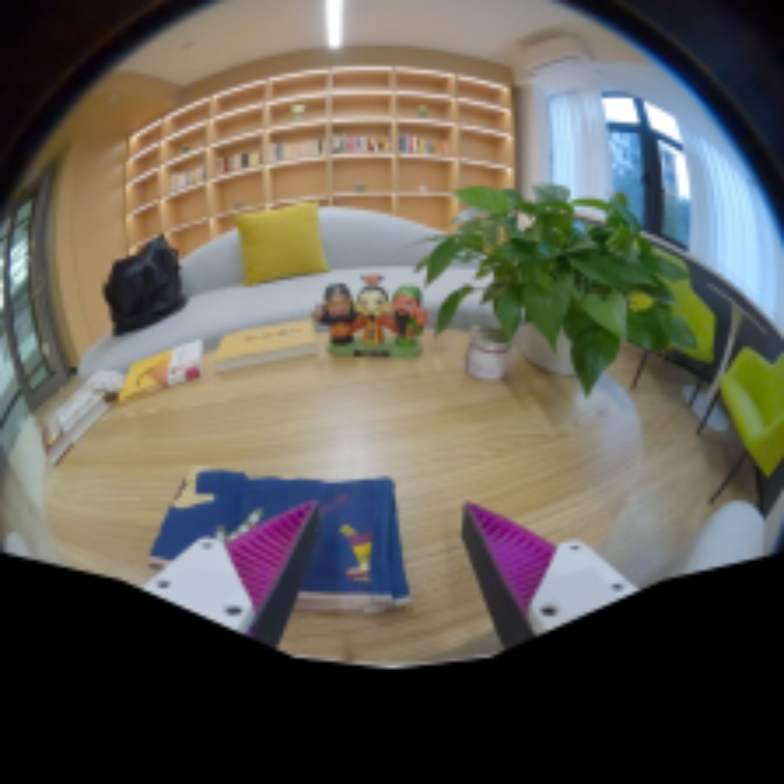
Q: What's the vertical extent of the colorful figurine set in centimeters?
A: Approx. 11.1 cm.
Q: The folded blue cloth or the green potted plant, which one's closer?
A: The folded blue cloth.
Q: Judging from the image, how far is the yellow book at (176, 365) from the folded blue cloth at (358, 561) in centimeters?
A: Approx. 52.4 cm.
